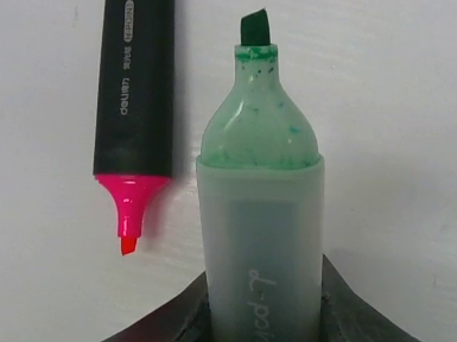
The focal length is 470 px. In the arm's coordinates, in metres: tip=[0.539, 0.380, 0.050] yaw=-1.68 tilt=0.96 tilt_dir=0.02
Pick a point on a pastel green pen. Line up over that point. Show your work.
Pastel green pen: at (259, 160)
Where the gripper would land: (281, 261)
Error right in the image: about 0.013 m, after correcting for the viewing angle (in raw pixels, the point is left of the landing spot)
Error up in the image: about 0.023 m
Image right, in the arm's axes = (cos(yaw), sin(yaw)) = (cos(-1.68), sin(-1.68)) = (-0.109, -0.994)
Image up, in the arm's axes = (-sin(yaw), cos(yaw)) = (0.994, -0.109)
Move = error right * image right + error up * image up = 0.013 * (-0.109, -0.994) + 0.023 * (0.994, -0.109) = (0.021, -0.015) m
Target = tip + move = (0.539, 0.380) + (0.021, -0.015) = (0.560, 0.365) m
Distance to move = sqrt(0.021^2 + (-0.015)^2) = 0.026 m
Lined up before moving (within 0.02 m)? 0.026 >= 0.02, so no
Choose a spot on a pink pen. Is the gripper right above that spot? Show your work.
Pink pen: at (133, 166)
Where the gripper would land: (281, 261)
Error right in the image: about -0.047 m
Error up in the image: about 0.032 m
Image right, in the arm's axes = (cos(yaw), sin(yaw)) = (cos(-1.68), sin(-1.68)) = (-0.109, -0.994)
Image up, in the arm's axes = (-sin(yaw), cos(yaw)) = (0.994, -0.109)
Move = error right * image right + error up * image up = -0.047 * (-0.109, -0.994) + 0.032 * (0.994, -0.109) = (0.037, 0.043) m
Target = tip + move = (0.539, 0.380) + (0.037, 0.043) = (0.576, 0.423) m
Distance to move = sqrt(0.037^2 + 0.043^2) = 0.057 m
Lined up (within 0.02 m)? 0.057 >= 0.02, so no
